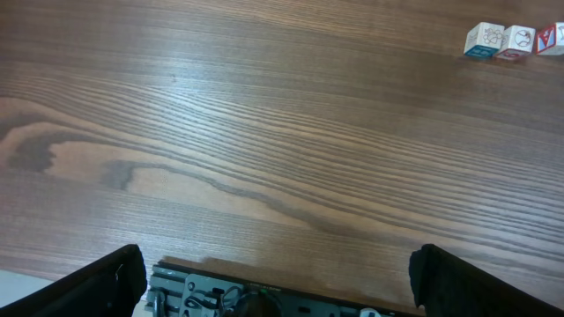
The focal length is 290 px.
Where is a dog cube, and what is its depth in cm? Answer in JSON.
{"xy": [485, 38], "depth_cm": 35.6}
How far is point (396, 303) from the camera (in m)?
0.373
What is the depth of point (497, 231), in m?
0.372
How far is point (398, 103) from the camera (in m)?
0.387
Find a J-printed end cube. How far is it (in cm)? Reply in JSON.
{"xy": [517, 43], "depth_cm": 35.3}
